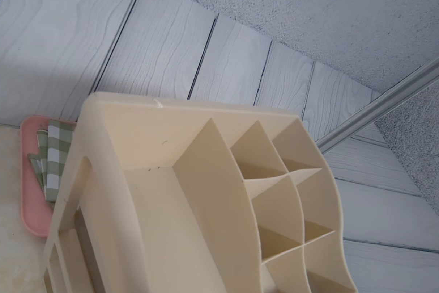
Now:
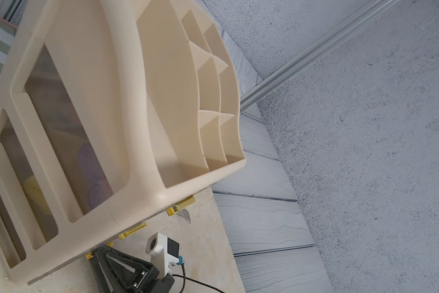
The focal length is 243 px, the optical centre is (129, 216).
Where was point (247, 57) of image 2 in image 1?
[354, 77]
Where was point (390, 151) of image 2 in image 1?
out of view
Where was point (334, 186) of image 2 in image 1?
out of view
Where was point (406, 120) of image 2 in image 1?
out of view
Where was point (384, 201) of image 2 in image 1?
out of view
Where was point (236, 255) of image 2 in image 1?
out of view
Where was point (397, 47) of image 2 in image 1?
out of view
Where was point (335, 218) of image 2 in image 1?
out of view
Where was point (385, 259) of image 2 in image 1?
out of view
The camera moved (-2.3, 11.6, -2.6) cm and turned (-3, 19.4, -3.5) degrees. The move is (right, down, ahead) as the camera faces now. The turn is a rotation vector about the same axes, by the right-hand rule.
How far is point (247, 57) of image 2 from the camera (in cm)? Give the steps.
In image 1: (354, 77)
Lens distortion: small, but non-square pixels can throw off triangulation
Depth ≈ 64.9 cm
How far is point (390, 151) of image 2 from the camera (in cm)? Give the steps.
In image 1: out of view, so can't triangulate
Depth ≈ 56.9 cm
